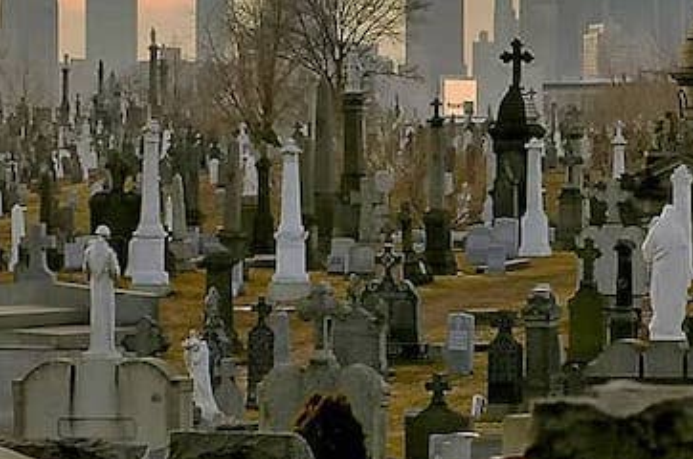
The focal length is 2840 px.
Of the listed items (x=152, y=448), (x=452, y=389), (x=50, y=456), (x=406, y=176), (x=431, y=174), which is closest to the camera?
(x=50, y=456)

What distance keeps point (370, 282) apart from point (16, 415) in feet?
45.2

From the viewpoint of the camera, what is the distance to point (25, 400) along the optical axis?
608 inches

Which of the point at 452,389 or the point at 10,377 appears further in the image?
the point at 452,389

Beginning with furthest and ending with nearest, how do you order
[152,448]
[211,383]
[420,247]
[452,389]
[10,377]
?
[420,247] > [452,389] > [211,383] > [10,377] > [152,448]

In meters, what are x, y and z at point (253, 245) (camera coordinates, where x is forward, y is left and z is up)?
(36.43, 1.18, -0.21)

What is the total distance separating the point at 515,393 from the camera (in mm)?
21911

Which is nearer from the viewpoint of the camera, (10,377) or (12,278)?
(10,377)

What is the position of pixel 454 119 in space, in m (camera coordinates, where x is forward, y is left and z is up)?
(74.69, -2.84, 2.90)

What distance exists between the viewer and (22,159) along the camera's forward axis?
2554 inches

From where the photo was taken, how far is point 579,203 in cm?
4065

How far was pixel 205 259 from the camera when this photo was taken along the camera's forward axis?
1172 inches

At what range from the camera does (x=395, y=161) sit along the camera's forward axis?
59634mm

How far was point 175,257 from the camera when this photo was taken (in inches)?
1409

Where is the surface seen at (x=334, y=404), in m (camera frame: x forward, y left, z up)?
(11.68, 0.05, -0.72)

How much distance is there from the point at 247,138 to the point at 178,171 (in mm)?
2030

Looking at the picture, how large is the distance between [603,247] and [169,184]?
12.7m

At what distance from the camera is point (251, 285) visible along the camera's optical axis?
34112mm

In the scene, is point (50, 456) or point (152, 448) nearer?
point (50, 456)

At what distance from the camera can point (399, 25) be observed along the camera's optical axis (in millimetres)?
69697

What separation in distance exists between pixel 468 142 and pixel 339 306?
152 feet

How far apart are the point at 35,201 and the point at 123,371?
3550 centimetres

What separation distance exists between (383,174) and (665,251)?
2176cm
